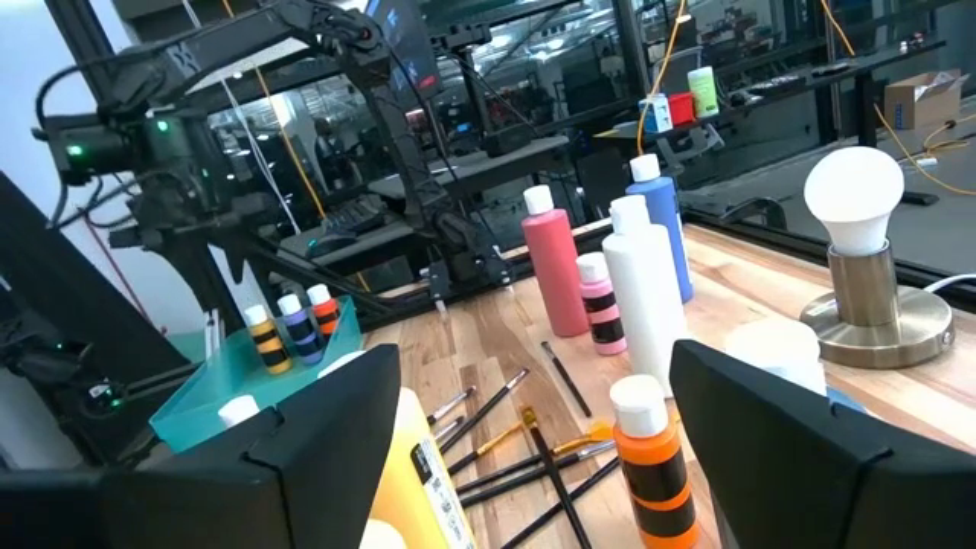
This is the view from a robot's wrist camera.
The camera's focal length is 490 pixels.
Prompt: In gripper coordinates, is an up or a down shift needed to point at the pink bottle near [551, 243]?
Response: down

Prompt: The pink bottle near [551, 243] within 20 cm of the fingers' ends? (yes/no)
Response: no

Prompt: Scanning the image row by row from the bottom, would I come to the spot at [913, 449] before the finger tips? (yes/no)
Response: yes

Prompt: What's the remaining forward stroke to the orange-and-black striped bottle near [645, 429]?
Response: 10.9 cm

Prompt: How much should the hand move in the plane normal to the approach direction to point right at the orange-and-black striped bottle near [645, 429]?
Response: 6.3 cm to the right, 10.4 cm down

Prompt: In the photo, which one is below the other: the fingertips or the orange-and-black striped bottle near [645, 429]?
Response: the orange-and-black striped bottle near [645, 429]

